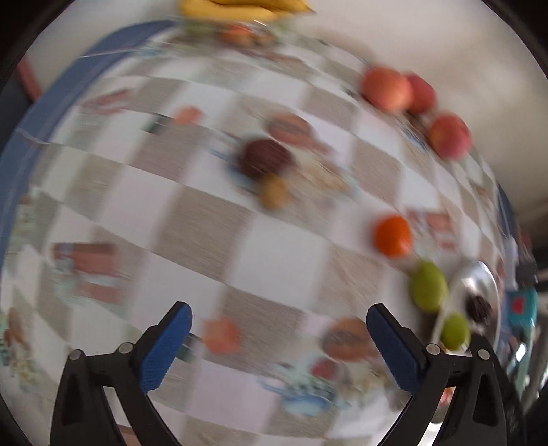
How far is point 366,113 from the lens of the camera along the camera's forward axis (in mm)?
213

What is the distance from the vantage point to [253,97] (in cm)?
18.6

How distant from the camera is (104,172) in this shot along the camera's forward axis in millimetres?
144

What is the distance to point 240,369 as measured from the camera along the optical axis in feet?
0.450

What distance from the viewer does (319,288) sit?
0.162 meters

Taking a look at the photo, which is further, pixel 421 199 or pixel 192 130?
pixel 421 199

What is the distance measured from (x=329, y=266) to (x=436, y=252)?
0.476ft

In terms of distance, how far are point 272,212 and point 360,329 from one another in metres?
0.125

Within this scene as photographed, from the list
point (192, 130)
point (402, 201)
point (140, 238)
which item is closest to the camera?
point (140, 238)

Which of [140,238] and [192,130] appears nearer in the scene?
[140,238]

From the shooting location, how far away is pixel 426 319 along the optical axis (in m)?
0.179

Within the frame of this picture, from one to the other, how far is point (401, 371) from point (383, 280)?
12.6cm

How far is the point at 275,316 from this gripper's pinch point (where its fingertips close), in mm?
30

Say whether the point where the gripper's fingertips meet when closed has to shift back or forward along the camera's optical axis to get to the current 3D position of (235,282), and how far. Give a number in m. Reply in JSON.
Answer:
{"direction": "forward", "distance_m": 0.021}

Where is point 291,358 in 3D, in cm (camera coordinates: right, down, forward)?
(1.1, 9.2, 14.7)

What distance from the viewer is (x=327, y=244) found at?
6.76 inches

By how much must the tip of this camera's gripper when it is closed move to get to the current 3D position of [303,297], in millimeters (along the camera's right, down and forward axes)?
(21, 9, 28)

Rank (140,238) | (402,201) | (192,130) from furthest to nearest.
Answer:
1. (402,201)
2. (192,130)
3. (140,238)

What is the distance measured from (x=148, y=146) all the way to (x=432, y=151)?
36.8cm

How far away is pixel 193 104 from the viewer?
0.563 feet

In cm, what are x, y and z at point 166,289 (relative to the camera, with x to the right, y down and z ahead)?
(-8.2, 3.6, 13.9)

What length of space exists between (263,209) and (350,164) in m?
0.099

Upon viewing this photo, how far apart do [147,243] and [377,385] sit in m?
0.244

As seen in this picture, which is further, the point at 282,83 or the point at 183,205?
the point at 282,83

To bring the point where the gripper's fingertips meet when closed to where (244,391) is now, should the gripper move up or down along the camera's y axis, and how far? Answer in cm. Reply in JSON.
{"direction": "down", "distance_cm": 8.2}

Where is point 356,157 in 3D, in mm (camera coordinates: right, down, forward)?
(81, -85, 193)

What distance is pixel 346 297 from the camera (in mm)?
165
